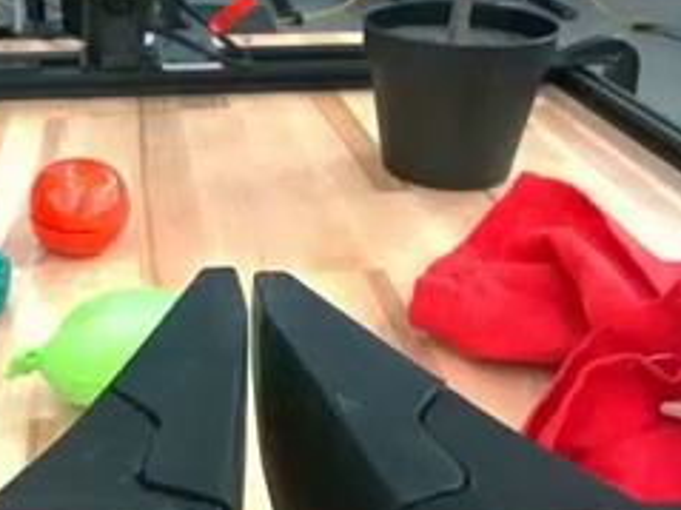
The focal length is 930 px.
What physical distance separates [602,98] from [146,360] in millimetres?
717

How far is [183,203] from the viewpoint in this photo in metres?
0.56

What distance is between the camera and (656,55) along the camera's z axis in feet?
13.93

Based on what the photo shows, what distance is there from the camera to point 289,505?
92 millimetres

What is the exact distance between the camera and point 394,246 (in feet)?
1.73

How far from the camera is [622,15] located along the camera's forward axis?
481.8 cm

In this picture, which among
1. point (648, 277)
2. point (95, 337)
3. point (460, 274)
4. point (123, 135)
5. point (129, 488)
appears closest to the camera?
point (129, 488)

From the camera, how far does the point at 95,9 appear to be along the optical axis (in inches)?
27.58

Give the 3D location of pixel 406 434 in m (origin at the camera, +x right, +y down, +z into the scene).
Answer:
(0.004, 0.013, 0.071)

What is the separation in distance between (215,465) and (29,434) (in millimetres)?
320

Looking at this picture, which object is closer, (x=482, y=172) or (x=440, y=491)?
(x=440, y=491)

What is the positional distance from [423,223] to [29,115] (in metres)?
0.32

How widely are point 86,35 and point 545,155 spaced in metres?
0.36

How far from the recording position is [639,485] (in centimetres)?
34.1

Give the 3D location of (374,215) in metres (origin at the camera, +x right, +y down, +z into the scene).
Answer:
(0.018, -0.025, 0.562)

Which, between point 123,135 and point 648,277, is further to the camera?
point 123,135

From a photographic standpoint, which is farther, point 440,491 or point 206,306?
point 206,306

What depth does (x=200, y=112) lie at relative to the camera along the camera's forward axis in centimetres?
70.4

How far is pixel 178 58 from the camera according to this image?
0.77 m

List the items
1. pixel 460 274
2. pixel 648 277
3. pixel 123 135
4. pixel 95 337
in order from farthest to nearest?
pixel 123 135 → pixel 460 274 → pixel 648 277 → pixel 95 337

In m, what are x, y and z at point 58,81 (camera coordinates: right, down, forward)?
(-0.225, -0.138, 0.712)

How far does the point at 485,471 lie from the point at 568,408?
0.994ft

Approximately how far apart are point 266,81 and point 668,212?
1.058ft
